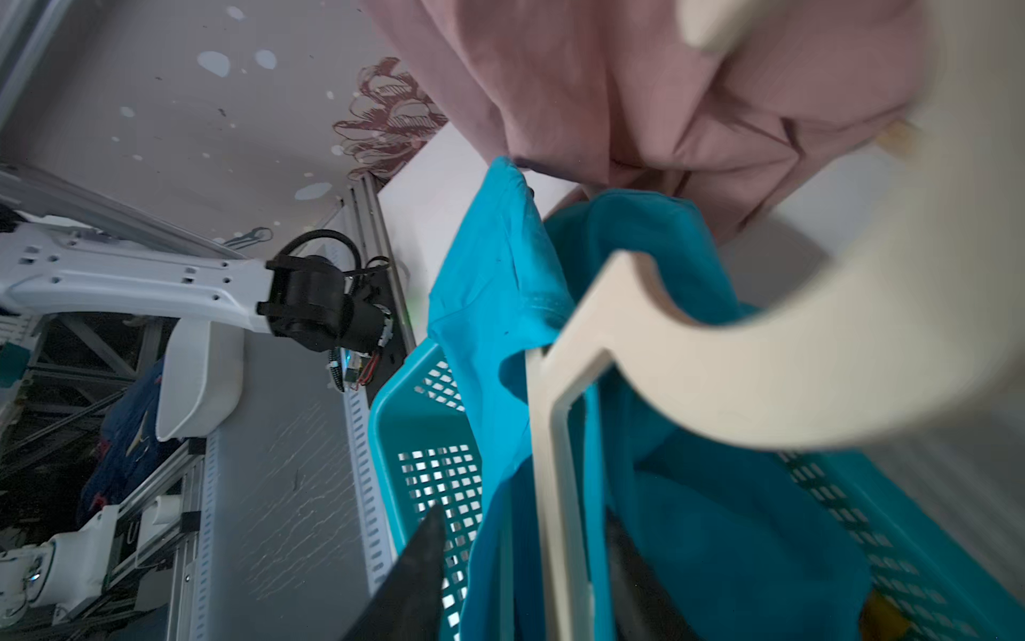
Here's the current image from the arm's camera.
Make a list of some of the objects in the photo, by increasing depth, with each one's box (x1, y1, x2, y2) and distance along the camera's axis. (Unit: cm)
- pink cloth: [366, 0, 927, 241], 27.0 cm
- turquoise plastic basket: [370, 340, 1025, 641], 32.8 cm

